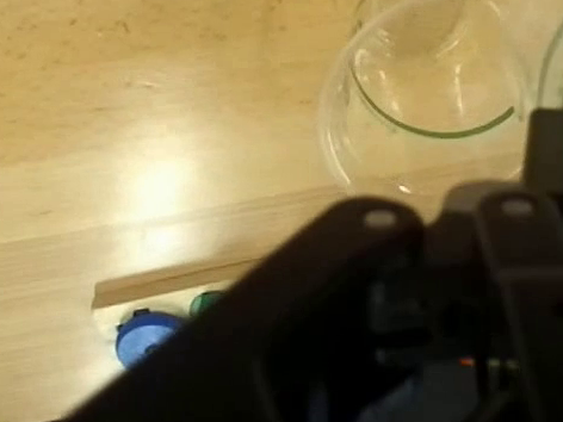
which is deeper the spot at 326,167 or the spot at 453,258
The spot at 326,167 is the more distant one.
Which lies at the greater depth: the spot at 136,142 or the spot at 561,279?
The farther one is the spot at 136,142.
Find the depth of the spot at 432,322.
The depth is 5.0 in.
Between the spot at 111,165 and the spot at 453,258, how far is it?
Somewhere around 12.8 in.
What distance is the spot at 327,23 from the camera at?
Roughly 15.2 in from the viewpoint.
the camera and the spot at 111,165 less than 30 in apart?
Yes.
